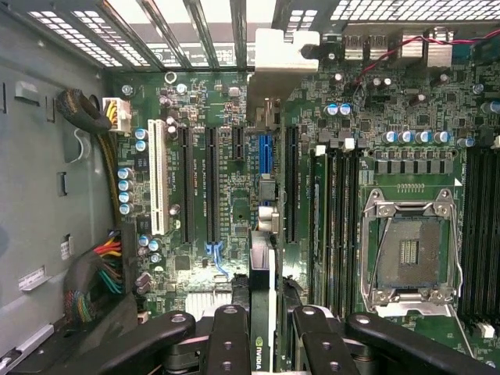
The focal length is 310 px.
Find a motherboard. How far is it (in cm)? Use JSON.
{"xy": [373, 148], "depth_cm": 24.0}
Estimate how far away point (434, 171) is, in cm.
23.6
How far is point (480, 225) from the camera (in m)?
0.243
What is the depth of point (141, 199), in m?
0.243
